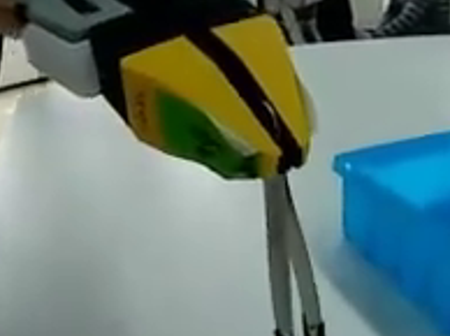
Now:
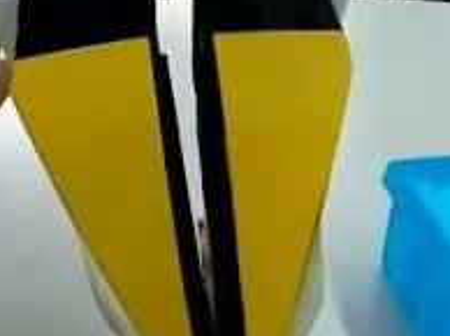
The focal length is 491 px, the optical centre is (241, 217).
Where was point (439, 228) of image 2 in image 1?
[391, 190]
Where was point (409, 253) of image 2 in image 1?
[366, 214]
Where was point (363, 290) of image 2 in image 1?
[337, 254]
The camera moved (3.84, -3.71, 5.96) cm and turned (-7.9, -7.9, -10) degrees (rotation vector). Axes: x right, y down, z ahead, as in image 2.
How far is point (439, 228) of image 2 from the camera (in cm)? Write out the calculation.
Match in image 1: (391, 190)
Lens distortion: too large to triangulate
Depth by eye ≈ 16.4 cm
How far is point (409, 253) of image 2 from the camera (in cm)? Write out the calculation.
Match in image 1: (366, 214)
Lens distortion: too large to triangulate
Depth by eye ≈ 19.1 cm
